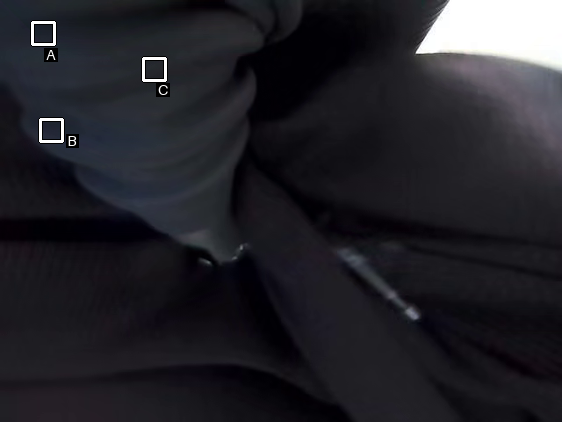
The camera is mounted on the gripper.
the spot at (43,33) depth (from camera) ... 50 millimeters.
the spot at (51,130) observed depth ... 60 millimeters.
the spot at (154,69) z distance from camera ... 50 millimeters.
